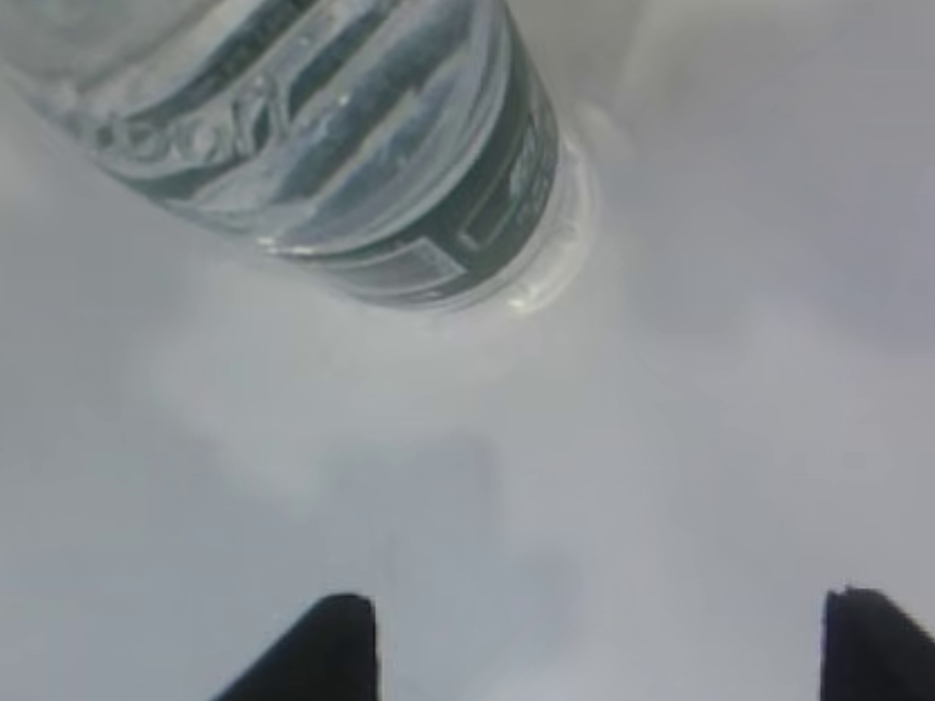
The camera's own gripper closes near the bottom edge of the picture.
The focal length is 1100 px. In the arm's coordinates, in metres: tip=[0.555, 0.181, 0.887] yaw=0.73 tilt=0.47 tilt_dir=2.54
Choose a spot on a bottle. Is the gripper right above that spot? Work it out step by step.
Bottle: at (279, 55)
Going straight down, the gripper lands at: (656, 574)
Gap right in the picture ≈ -0.036 m
Gap up in the picture ≈ 0.067 m
Picture right, in the arm's axes = (cos(yaw), sin(yaw)) = (cos(0.73), sin(0.73)) = (0.745, 0.667)
Picture up, in the arm's axes = (-sin(yaw), cos(yaw)) = (-0.667, 0.745)
Move = gap right × picture right + gap up × picture up = -0.036 × (0.745, 0.667) + 0.067 × (-0.667, 0.745) = (-0.072, 0.026) m
Target = tip + move = (0.555, 0.181) + (-0.072, 0.026) = (0.483, 0.207) m
Length of the move = √((-0.072)² + 0.026²) = 0.077 m
Lined up (within 0.02 m)? 0.077 ≥ 0.02, so no
